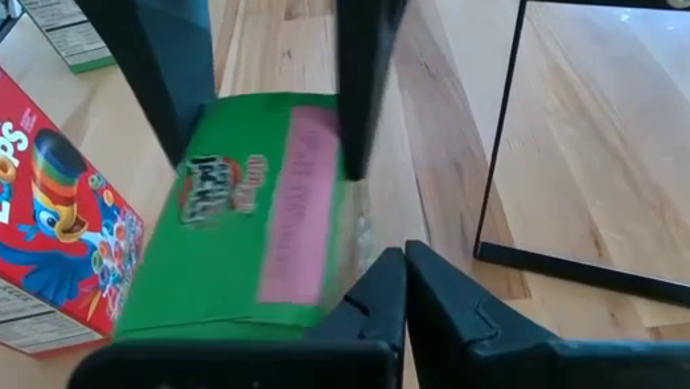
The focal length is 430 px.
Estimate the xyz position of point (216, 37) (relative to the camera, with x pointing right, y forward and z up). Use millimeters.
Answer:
(-110, 370, 135)

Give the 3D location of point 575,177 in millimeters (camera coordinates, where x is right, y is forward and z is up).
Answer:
(129, 234, 9)

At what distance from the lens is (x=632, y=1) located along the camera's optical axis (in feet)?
0.324

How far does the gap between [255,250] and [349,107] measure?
0.133 feet

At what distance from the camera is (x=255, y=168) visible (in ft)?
0.337

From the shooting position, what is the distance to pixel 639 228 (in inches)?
8.29

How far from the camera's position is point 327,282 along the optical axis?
0.285 ft

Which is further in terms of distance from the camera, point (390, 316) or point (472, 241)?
point (472, 241)

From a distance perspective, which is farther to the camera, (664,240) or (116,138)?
(116,138)

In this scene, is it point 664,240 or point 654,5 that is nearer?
point 654,5

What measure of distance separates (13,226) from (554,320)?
0.729ft

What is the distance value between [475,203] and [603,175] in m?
0.074

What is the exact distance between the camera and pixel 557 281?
0.658ft

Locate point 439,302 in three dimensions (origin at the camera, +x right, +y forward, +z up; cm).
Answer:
(1.6, 7.2, -1.8)

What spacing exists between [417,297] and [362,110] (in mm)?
46

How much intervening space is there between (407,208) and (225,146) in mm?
146

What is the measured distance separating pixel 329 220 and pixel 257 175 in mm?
21

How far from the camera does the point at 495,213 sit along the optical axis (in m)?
0.228

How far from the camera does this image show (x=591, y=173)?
0.234 m

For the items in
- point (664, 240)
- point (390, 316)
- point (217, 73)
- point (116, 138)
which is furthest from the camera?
point (217, 73)

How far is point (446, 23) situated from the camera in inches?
13.37

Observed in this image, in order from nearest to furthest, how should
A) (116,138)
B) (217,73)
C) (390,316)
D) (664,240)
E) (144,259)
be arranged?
(390,316), (144,259), (664,240), (116,138), (217,73)

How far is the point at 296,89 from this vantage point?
31.2 centimetres
